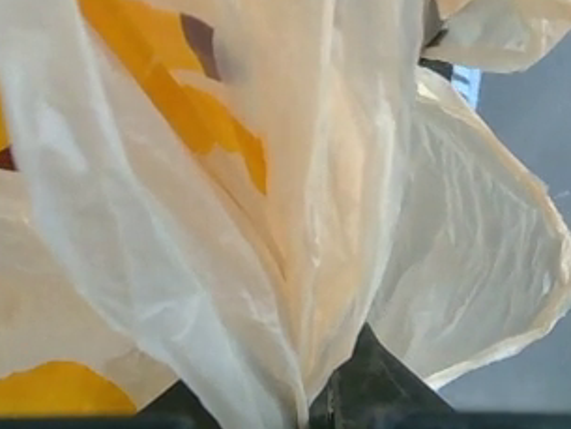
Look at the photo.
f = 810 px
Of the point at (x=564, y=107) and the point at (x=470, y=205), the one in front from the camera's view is the point at (x=470, y=205).
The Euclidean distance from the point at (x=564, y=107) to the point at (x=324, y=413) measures 19.4 inches.
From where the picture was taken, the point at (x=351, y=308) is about 3.7 inches away.
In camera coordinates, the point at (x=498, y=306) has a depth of 7.2 inches.
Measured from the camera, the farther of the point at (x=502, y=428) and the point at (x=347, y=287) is the point at (x=347, y=287).
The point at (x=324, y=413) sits 3.2 inches from the camera.
